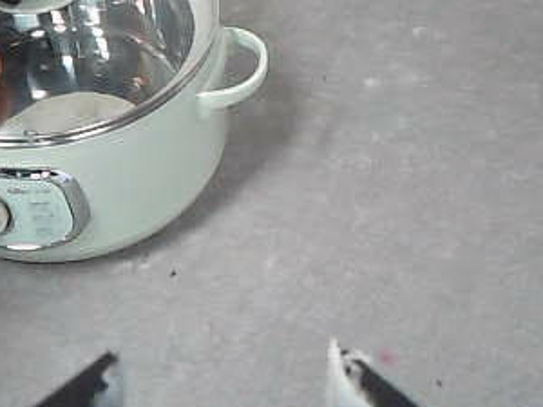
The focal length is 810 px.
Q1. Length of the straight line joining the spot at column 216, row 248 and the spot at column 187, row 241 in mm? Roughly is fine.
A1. roughly 22 mm

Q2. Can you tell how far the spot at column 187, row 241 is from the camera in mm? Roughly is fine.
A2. roughly 589 mm

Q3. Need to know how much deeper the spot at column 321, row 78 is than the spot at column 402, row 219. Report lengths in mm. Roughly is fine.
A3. roughly 92 mm

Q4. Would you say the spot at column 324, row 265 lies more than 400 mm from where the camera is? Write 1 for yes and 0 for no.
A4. 1

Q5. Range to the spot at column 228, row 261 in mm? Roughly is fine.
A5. roughly 579 mm

